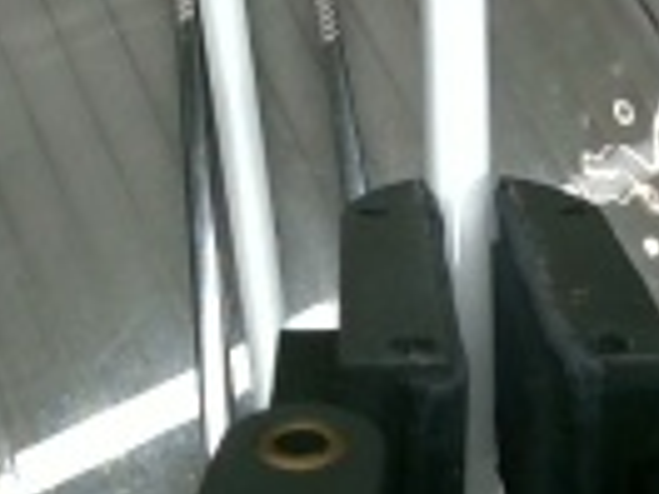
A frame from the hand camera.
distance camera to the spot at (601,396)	7.3 cm
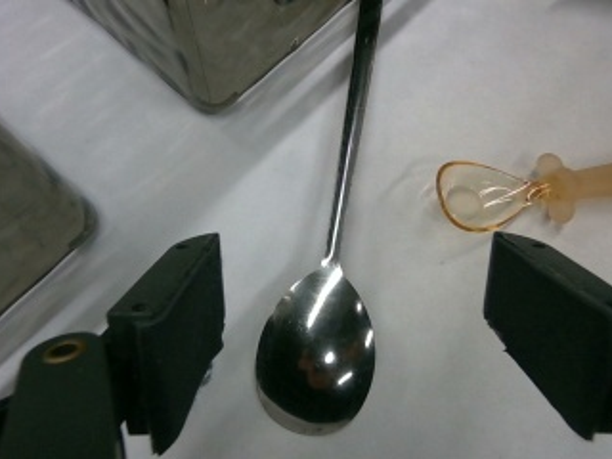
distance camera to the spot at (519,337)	8.5 cm
